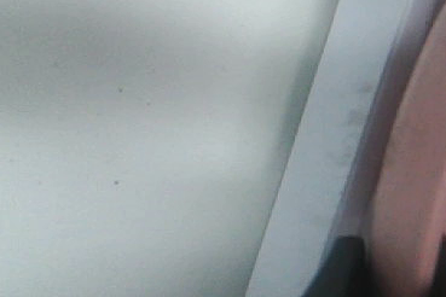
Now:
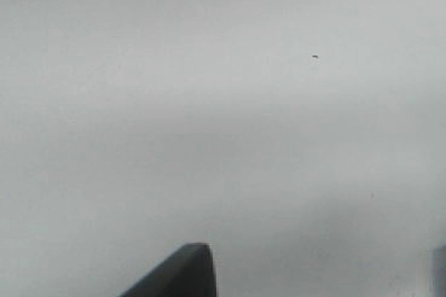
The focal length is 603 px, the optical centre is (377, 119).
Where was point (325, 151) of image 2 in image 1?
out of view
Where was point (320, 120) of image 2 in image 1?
out of view
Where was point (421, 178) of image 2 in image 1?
out of view
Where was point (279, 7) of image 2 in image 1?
out of view
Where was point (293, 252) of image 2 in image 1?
out of view
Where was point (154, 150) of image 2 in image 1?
out of view
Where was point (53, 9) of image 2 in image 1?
out of view
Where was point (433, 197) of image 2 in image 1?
out of view
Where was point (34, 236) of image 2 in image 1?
out of view
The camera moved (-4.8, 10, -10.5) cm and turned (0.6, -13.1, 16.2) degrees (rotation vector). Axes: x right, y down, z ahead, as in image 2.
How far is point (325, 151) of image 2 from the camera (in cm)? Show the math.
In image 1: out of view, so can't triangulate
Estimated depth: about 26.7 cm
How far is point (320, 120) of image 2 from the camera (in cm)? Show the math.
In image 1: out of view, so can't triangulate
Estimated depth: about 26.4 cm
